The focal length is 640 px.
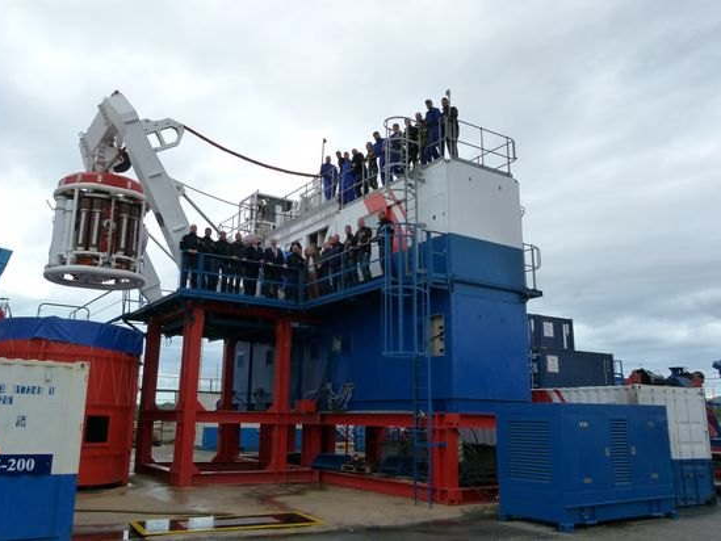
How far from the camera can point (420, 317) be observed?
15.2 meters

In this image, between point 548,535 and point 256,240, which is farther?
point 256,240

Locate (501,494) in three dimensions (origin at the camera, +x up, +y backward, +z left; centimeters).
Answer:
(-409, -1172, -257)

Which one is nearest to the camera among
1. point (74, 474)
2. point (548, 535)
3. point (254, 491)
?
point (74, 474)

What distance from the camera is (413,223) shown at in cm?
1531

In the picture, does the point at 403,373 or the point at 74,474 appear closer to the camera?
the point at 74,474

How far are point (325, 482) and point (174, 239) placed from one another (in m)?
7.71

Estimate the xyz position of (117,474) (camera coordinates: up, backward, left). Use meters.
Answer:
(-4.95, -15.28, 5.89)

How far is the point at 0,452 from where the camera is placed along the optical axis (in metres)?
7.62

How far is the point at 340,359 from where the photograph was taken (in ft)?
58.1

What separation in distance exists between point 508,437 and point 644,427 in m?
2.65

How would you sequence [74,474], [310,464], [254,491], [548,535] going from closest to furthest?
[74,474] → [548,535] → [254,491] → [310,464]

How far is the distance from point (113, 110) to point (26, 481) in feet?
38.6

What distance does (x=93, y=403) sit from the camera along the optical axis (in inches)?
593

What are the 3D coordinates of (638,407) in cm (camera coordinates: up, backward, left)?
(-260, -1221, -527)

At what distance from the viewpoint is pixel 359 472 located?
52.6ft

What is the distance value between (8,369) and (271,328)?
10.8 meters

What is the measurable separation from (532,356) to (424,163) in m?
7.32

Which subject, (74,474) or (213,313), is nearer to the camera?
(74,474)

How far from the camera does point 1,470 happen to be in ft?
24.9

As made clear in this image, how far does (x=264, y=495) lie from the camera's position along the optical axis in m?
14.3

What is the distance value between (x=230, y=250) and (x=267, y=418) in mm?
4532

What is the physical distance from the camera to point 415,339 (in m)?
13.3
